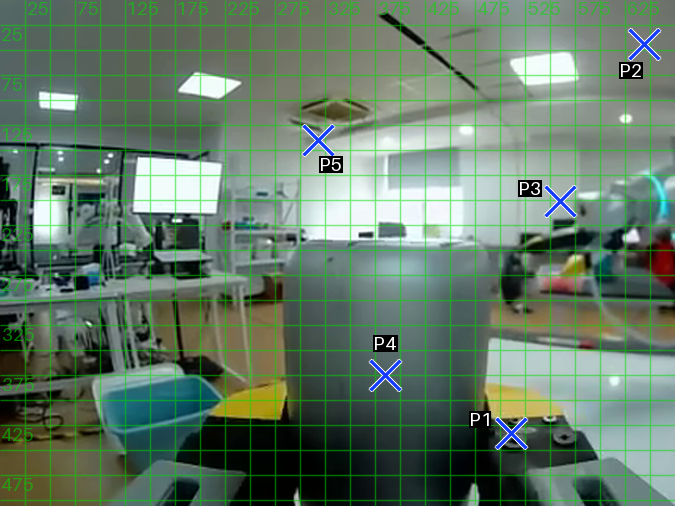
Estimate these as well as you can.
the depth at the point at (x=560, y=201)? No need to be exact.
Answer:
~4.2 m.
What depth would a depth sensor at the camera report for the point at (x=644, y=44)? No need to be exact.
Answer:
~1.6 m.
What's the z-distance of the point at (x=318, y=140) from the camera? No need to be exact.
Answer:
~5.5 m.
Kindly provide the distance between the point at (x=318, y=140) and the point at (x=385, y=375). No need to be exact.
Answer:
~5.8 m.
